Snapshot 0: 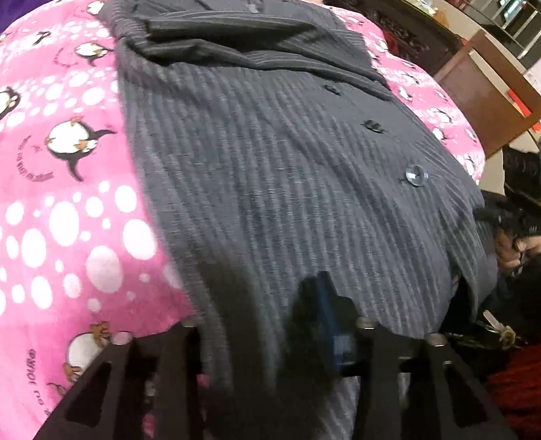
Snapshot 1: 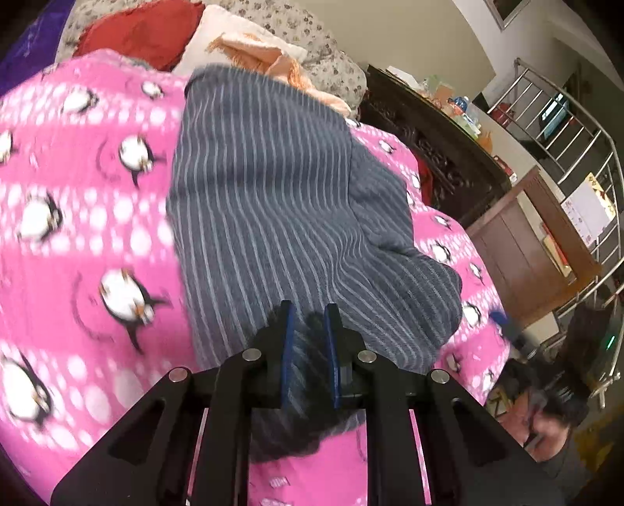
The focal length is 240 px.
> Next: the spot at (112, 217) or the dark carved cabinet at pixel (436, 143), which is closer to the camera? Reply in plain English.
Going with the spot at (112, 217).
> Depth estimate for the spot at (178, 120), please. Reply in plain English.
The depth is 19.0 cm.
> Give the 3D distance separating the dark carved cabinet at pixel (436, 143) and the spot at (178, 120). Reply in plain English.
It comes to 94.3 cm.
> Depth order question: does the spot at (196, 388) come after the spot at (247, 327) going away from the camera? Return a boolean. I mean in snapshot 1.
False
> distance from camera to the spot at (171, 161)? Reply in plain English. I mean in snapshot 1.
Somewhere near 17.8 cm.
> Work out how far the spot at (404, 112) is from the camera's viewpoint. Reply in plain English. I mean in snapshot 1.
It's 90.8 cm away.
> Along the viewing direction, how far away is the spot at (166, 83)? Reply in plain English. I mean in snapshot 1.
Maybe 24.2 cm.
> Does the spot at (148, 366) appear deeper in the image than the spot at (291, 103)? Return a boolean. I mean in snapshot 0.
False
